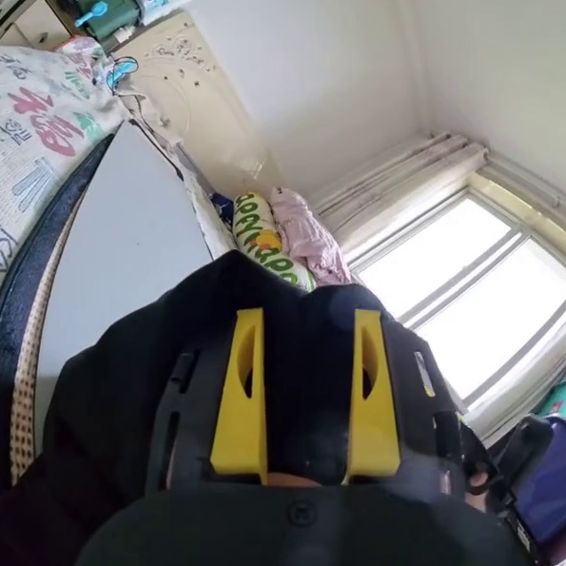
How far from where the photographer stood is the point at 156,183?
3.125ft

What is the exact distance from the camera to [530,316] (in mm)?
1594

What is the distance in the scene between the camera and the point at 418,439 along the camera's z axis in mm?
59

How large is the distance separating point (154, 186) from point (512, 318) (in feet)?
8.466

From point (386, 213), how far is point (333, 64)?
159.2 centimetres

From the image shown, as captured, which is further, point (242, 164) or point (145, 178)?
point (242, 164)

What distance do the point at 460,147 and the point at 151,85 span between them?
311.2 cm

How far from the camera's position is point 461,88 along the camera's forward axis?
1.989 metres

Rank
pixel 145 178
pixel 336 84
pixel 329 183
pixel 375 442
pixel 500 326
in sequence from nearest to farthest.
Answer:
pixel 375 442 < pixel 145 178 < pixel 500 326 < pixel 336 84 < pixel 329 183

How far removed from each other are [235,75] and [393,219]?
1953mm

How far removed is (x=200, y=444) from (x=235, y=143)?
2.614m

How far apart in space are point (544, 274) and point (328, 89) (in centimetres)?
271.6

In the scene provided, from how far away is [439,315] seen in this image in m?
2.032

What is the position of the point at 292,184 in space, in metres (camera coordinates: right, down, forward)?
(0.090, -1.088, 2.835)

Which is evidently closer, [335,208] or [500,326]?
[500,326]

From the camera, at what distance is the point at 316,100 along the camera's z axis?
2295 mm

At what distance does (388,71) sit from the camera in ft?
7.374

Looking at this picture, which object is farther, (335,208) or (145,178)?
(335,208)

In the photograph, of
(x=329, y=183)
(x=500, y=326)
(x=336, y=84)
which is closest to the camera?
(x=500, y=326)

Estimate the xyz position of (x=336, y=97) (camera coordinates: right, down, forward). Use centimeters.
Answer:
(49.3, -190.3, 232.6)

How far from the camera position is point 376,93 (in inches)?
94.41

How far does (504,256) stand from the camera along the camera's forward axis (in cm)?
196.1

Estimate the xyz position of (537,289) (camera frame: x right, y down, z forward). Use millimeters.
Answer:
(2223, 12, 1655)
